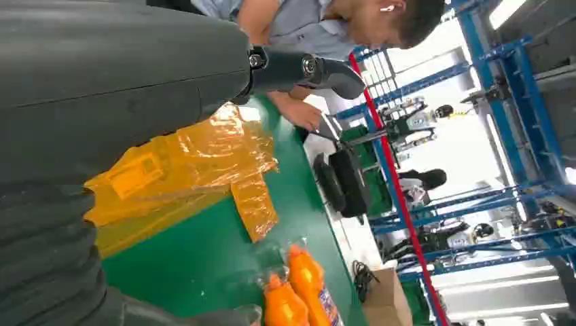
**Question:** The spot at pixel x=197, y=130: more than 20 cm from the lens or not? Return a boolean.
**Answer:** true

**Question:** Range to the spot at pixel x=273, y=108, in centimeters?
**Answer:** The camera is 82.6 cm from the spot at pixel x=273, y=108.

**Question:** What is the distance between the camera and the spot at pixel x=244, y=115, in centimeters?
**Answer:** It's 64.2 cm away.

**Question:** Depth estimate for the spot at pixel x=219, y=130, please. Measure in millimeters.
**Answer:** Around 532 mm.

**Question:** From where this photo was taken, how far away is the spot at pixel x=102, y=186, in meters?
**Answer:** It's roughly 0.310 m from the lens.

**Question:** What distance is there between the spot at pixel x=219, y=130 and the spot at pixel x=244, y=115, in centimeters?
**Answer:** That's roughly 12.2 cm.

